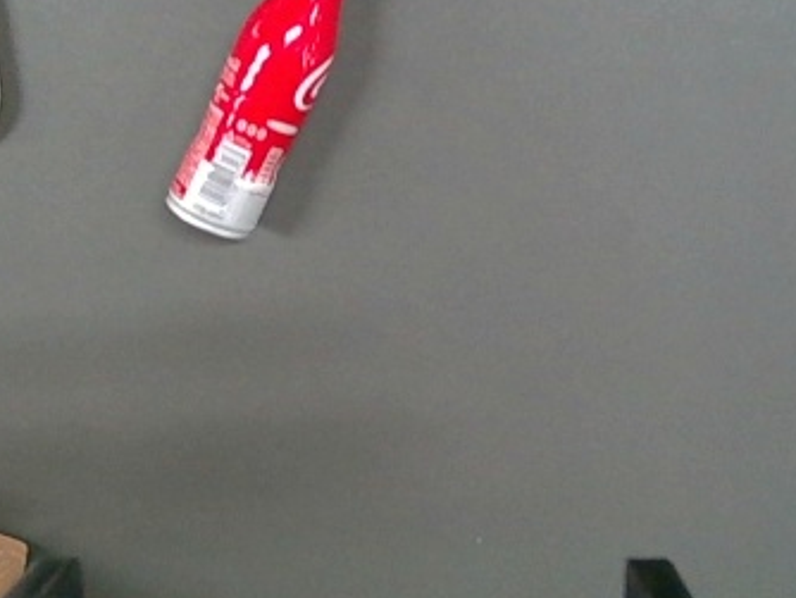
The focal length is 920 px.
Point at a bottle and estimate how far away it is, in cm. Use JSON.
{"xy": [277, 67], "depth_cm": 48.4}
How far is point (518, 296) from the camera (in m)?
0.55
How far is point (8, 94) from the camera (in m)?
0.54
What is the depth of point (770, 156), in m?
0.52
